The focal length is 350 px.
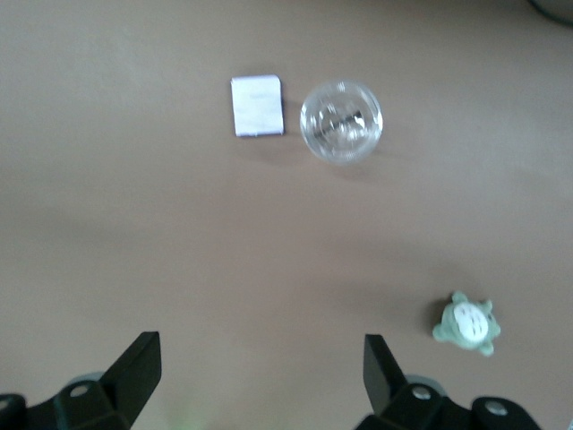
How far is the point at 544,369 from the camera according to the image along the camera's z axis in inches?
25.65

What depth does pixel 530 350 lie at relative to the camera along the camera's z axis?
2.109 ft

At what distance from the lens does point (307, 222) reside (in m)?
0.58

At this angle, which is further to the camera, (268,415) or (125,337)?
(268,415)

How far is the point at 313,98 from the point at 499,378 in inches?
24.91

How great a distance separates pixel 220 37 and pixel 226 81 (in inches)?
2.56

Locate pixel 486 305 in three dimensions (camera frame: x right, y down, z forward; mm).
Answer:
(350, 158, 608)

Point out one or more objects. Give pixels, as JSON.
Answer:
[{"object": "clear plastic cup", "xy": [340, 121]}]

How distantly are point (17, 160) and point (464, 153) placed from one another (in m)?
0.72

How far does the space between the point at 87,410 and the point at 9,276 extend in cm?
65.7

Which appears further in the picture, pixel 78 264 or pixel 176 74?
pixel 78 264

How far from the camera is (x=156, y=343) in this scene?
146mm

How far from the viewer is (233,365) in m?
0.64

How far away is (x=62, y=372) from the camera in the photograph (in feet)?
2.09

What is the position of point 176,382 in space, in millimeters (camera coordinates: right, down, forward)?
(-210, 312, 645)

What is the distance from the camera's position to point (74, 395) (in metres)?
0.10

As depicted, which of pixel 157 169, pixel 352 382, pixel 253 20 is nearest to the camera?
pixel 253 20

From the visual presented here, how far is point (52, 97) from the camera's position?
1.755 ft
